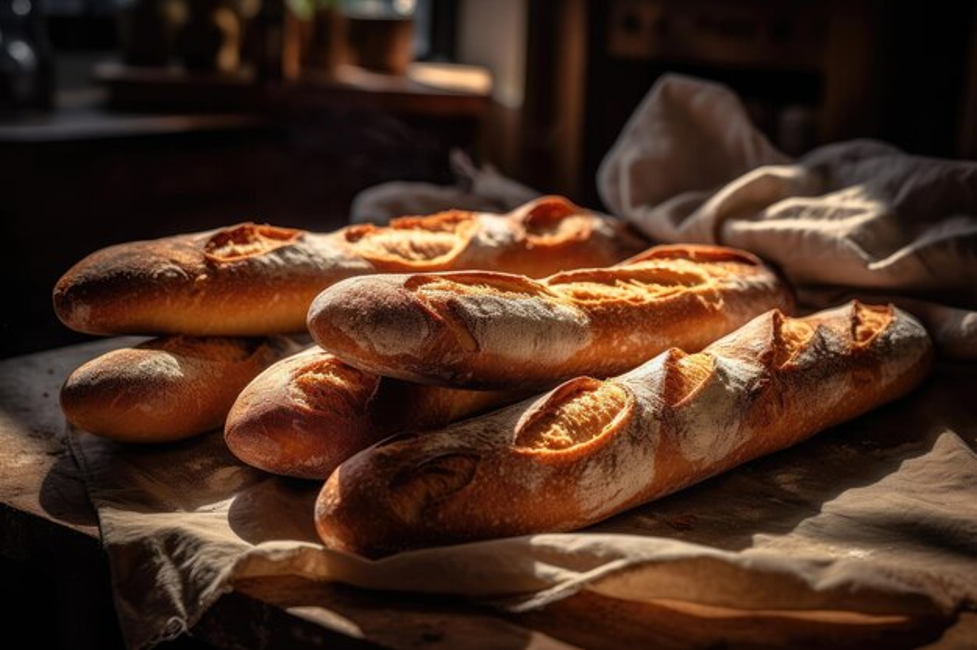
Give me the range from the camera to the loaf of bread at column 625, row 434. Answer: roughly 101.7 centimetres
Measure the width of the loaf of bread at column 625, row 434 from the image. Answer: roughly 6.8 centimetres
